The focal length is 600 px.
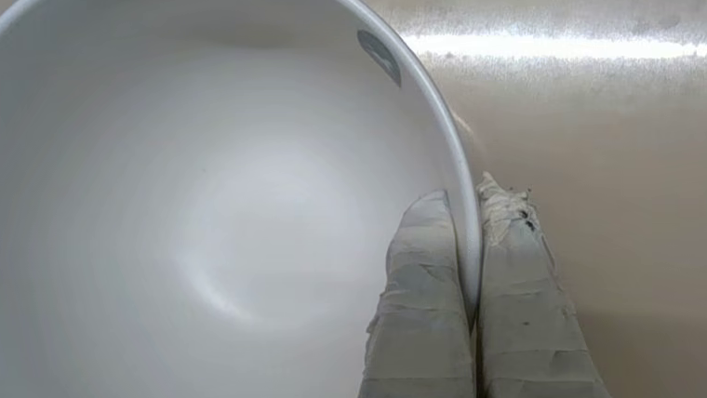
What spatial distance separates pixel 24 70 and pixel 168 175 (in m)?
0.04

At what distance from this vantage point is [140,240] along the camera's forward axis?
179mm

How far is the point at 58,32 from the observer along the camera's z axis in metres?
0.14

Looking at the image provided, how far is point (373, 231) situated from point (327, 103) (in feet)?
0.12

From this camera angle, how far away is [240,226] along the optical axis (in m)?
0.18

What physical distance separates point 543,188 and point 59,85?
127 mm

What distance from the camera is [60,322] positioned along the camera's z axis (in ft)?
0.54

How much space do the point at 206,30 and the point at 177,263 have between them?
69mm

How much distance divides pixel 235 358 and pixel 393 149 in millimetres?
76

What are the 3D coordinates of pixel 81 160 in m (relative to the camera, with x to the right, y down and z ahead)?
(-0.071, -0.010, 0.167)

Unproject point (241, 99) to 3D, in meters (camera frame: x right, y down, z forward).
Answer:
(-0.030, -0.027, 0.171)

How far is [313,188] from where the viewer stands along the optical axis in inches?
6.97

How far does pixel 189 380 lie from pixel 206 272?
3.2 cm

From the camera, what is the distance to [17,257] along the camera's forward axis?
16.0 cm

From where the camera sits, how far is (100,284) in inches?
6.81

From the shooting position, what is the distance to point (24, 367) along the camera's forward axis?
15.4cm

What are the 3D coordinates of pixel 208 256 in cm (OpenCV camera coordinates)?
(-4.3, 1.8, 18.4)

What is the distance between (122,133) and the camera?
0.558 ft
